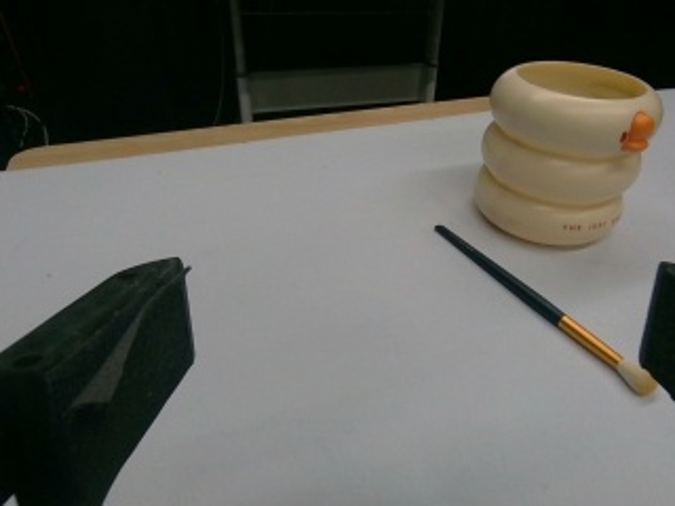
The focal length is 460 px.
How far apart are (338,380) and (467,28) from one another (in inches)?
74.31

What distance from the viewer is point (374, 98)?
69.33 inches

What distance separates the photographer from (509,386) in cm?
21.1

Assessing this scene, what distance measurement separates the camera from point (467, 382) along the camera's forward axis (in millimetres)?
213

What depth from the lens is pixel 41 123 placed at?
1555mm

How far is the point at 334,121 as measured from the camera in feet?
1.72

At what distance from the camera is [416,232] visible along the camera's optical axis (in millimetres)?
313

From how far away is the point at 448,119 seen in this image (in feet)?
1.59

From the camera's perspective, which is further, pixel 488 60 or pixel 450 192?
pixel 488 60

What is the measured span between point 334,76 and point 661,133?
137.4cm

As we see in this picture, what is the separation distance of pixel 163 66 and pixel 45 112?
0.47 meters

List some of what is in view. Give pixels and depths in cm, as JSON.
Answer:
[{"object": "paintbrush", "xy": [538, 306], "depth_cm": 25.0}]

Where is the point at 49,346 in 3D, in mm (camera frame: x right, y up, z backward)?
(-36, -12, -60)

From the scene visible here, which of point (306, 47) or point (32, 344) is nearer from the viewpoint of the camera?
point (32, 344)

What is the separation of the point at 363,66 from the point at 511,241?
5.057ft

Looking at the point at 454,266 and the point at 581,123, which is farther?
the point at 454,266

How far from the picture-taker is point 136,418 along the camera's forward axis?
72 millimetres

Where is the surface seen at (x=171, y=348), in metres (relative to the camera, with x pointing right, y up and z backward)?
(-0.029, -0.017, -0.081)
